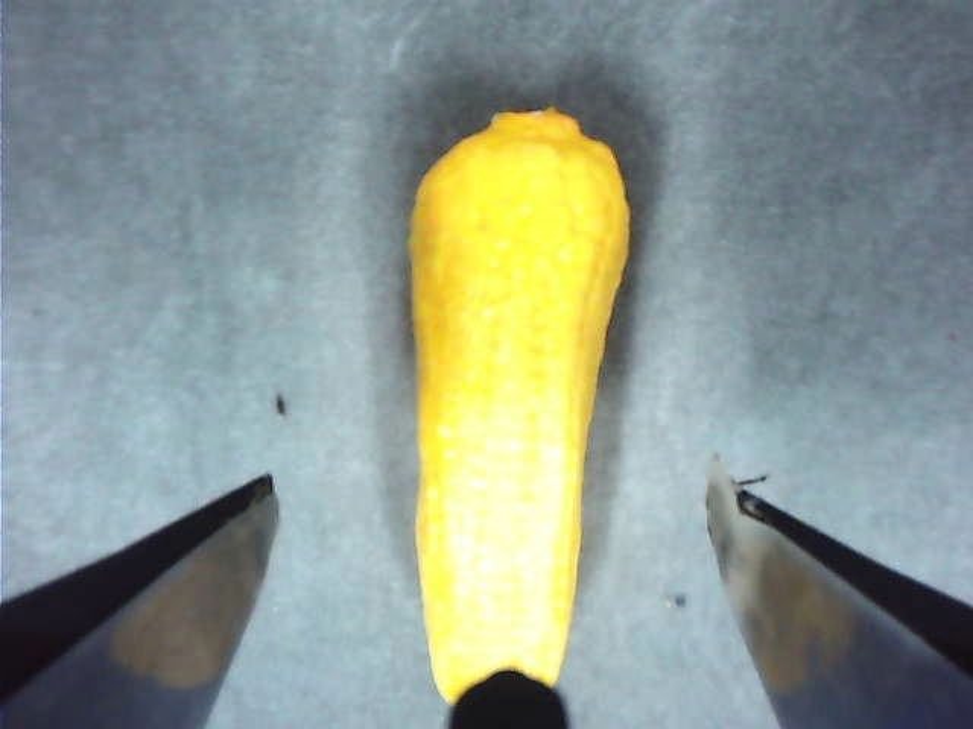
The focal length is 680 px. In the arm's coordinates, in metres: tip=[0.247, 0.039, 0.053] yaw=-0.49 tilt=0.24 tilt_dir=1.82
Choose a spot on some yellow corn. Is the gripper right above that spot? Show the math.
Yellow corn: pixel (510, 412)
Going straight down, the gripper lands at: (520, 482)
Offset right in the picture ≈ -0.003 m
Offset up in the picture ≈ 0.016 m
Picture right, in the arm's axes = (cos(yaw), sin(yaw)) = (cos(-0.49), sin(-0.49)) = (0.882, -0.471)
Picture up, in the arm's axes = (-sin(yaw), cos(yaw)) = (0.471, 0.882)
Move = offset right × picture right + offset up × picture up = -0.003 × (0.882, -0.471) + 0.016 × (0.471, 0.882) = (0.005, 0.016) m
New position = tip + move = (0.247, 0.039) + (0.005, 0.016) = (0.252, 0.055) m
Distance to move = √(0.005² + 0.016²) = 0.017 m
Lined up (within 0.02 m)? 0.017 < 0.02, so yes
